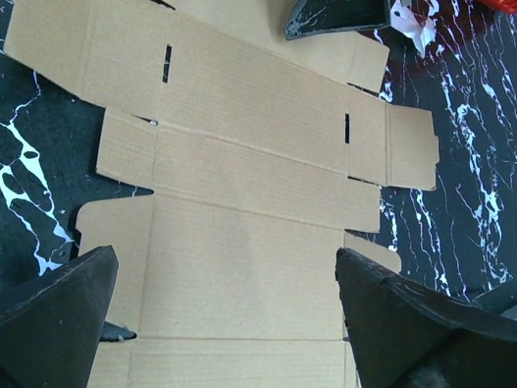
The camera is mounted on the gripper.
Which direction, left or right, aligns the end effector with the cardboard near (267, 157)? Right
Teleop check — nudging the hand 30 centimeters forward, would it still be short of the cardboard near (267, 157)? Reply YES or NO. NO
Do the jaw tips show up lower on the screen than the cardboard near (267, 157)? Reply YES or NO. YES
